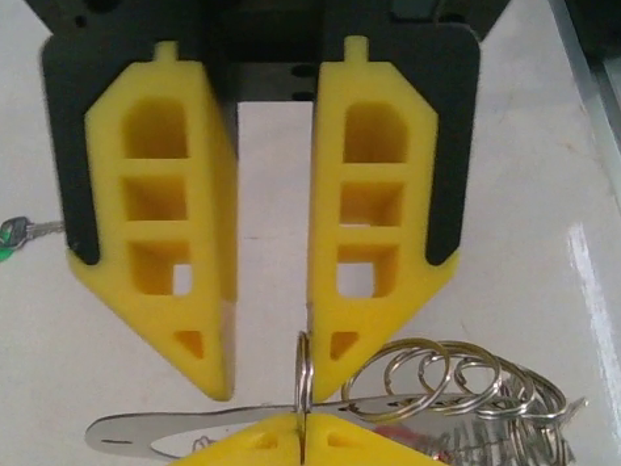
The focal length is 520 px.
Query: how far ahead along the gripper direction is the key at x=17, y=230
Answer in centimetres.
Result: Roughly 24.3cm.
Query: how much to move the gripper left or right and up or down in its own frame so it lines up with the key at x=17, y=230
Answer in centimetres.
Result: Left by 18.9cm and down by 6.4cm.
